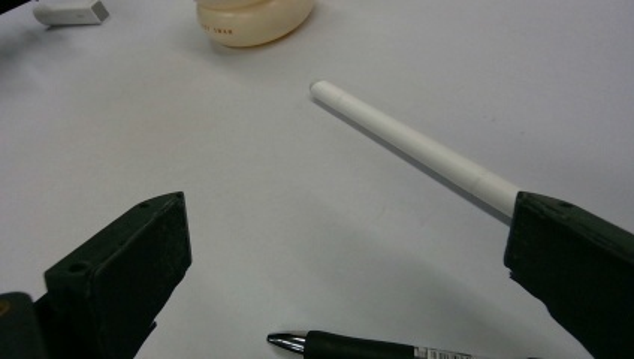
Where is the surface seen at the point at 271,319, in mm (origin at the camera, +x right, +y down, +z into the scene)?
(-19, 59, 136)

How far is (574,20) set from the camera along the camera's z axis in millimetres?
210

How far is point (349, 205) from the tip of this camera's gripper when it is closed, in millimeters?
50

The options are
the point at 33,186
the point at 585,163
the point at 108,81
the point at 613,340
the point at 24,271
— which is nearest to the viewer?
the point at 613,340

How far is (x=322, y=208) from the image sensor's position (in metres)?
0.16

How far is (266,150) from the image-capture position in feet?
0.64

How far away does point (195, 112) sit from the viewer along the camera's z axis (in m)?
0.23

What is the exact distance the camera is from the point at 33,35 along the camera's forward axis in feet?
1.28

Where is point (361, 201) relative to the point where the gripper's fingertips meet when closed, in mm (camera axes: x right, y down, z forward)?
(13, 4, 49)

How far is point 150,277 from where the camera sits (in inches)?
2.82

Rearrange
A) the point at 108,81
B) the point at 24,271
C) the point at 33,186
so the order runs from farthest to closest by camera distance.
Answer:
the point at 108,81
the point at 33,186
the point at 24,271

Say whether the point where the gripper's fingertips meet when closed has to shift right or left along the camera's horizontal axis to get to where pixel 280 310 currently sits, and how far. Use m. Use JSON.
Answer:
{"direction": "left", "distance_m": 0.024}

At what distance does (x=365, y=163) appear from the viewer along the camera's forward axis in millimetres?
174

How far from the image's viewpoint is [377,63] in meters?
0.22

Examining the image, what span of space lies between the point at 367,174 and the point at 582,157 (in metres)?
0.10

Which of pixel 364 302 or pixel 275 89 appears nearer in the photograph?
pixel 364 302

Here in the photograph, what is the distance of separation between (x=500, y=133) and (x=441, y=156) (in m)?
0.04

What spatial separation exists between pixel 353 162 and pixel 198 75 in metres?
0.16

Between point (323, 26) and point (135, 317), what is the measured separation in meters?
0.26

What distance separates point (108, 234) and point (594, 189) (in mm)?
181

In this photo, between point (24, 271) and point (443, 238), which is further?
point (24, 271)

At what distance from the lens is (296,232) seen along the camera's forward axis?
0.519 ft

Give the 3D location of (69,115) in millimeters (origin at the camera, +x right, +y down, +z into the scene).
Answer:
(-203, -52, 264)

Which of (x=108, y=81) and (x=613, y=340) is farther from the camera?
(x=108, y=81)

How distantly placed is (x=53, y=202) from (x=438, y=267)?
231mm

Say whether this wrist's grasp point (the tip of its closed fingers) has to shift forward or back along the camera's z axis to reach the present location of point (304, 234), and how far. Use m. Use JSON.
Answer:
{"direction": "forward", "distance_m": 0.044}

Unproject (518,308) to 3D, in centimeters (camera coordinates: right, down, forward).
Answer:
(7.5, 4.8, 12.0)
